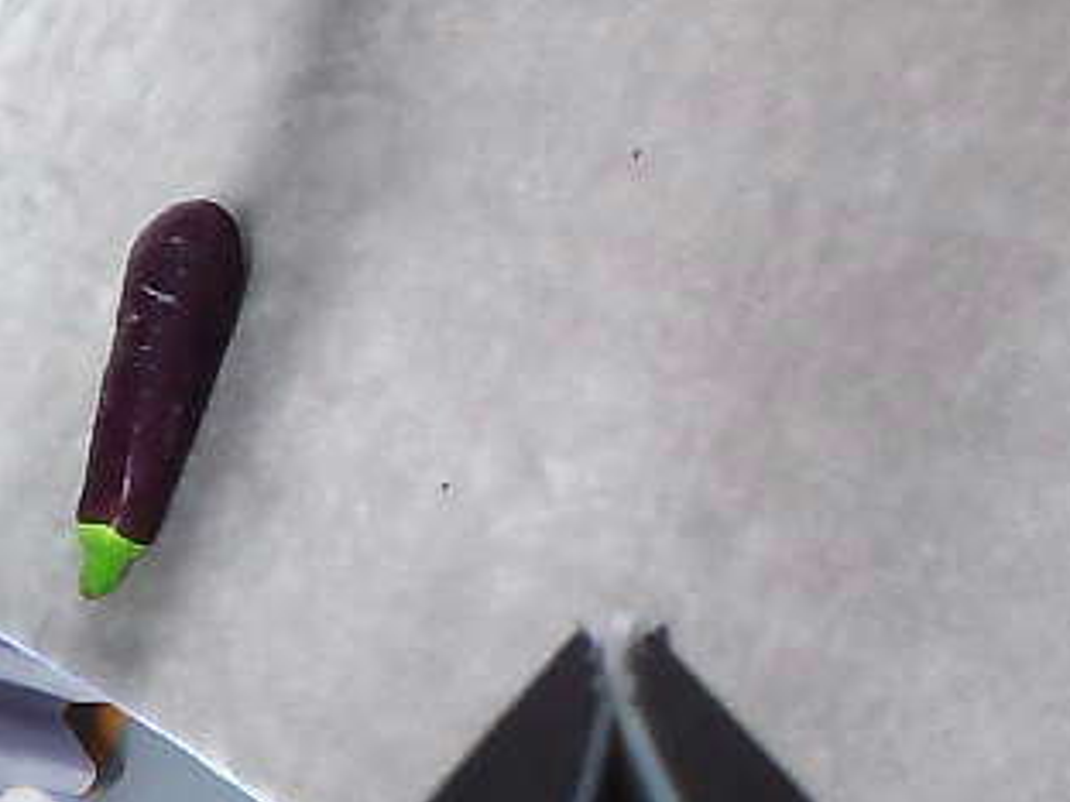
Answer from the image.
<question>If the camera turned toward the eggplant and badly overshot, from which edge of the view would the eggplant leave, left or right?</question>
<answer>right</answer>
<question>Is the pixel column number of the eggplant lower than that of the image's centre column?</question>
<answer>yes</answer>
